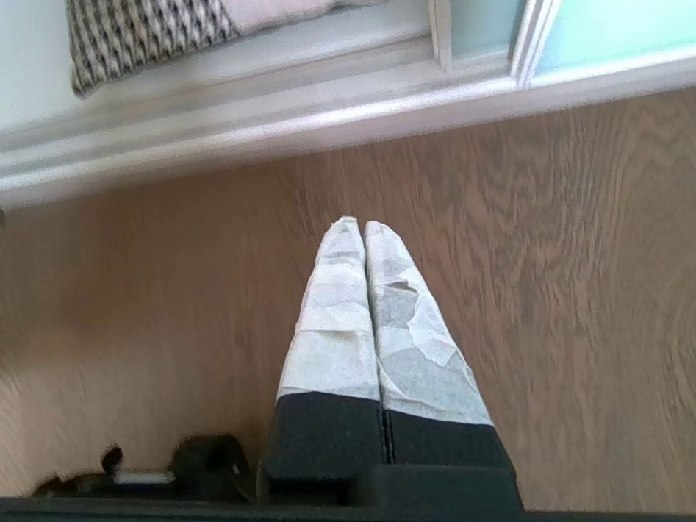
camera proximity the surface at (484, 273) vs the surface at (628, 37): surface at (628, 37)
the surface at (83, 377) vs the surface at (372, 81) nearer: surface at (372, 81)
distance the surface at (484, 273) to the surface at (372, 81) (centimeters): 29
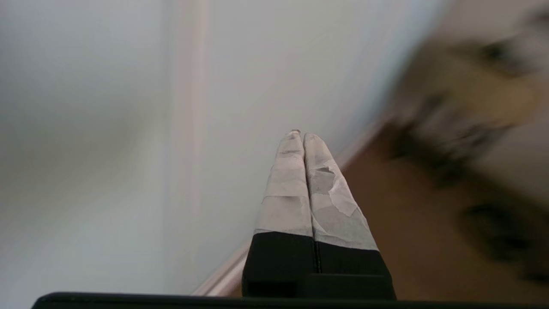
the surface at (419, 258) vs the surface at (359, 150) nearer: surface at (419, 258)
distance the surface at (413, 163) to the surface at (359, 150) (centimeters): 33
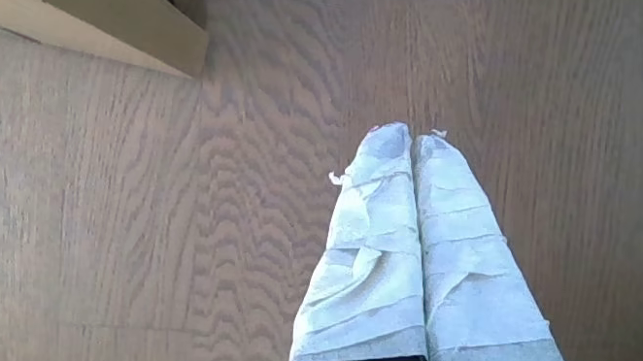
distance the surface at (110, 26) to the surface at (156, 193) (centimeters): 23
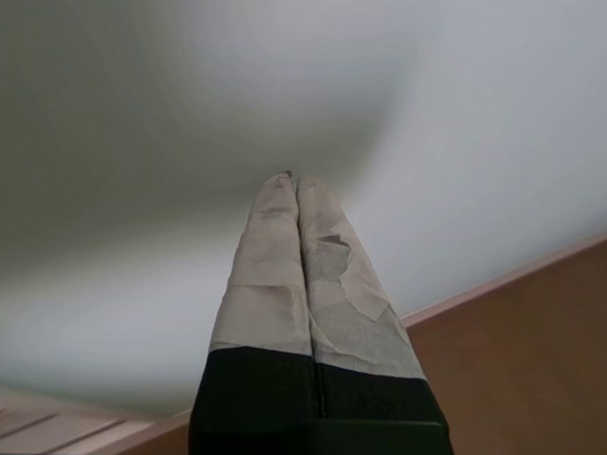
distance the surface at (511, 329) to the surface at (558, 289) (centimeters): 12
